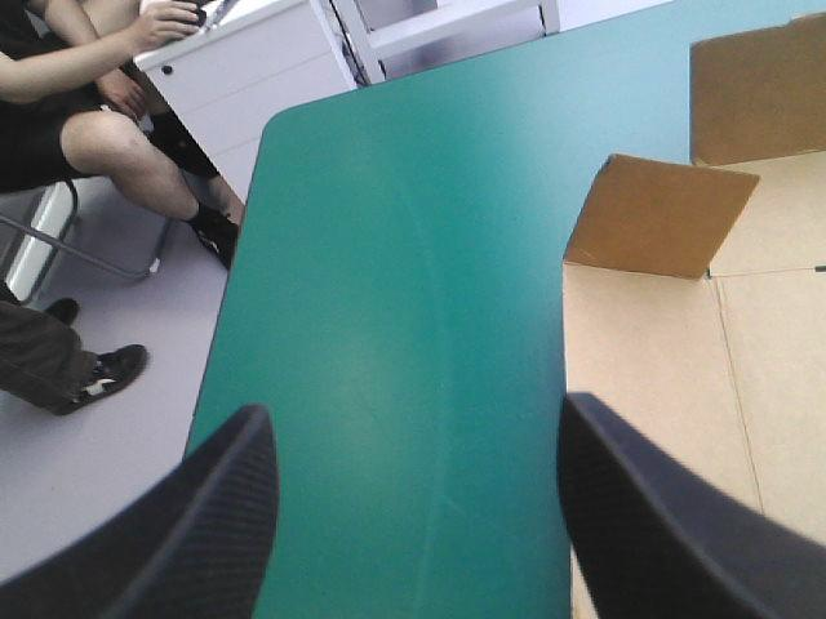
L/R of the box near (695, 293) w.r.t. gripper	right
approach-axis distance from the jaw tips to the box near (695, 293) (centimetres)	28.1
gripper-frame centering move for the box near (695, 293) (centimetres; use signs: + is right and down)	18.5, 8.4
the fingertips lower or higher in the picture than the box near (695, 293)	lower
